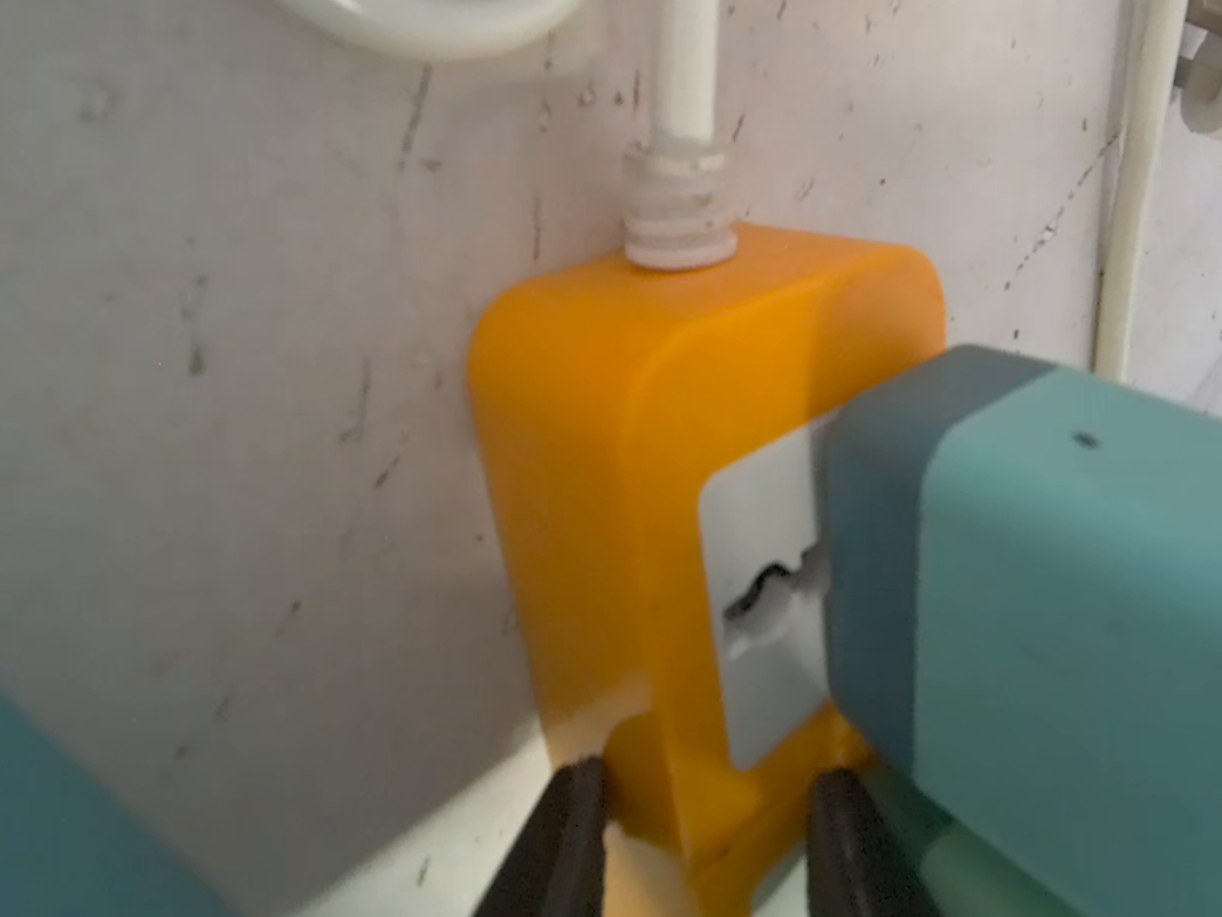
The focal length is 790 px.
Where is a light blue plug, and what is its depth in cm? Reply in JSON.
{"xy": [1128, 593], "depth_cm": 6.0}
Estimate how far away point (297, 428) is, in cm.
7.9
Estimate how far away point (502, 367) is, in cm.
8.3
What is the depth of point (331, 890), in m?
0.09
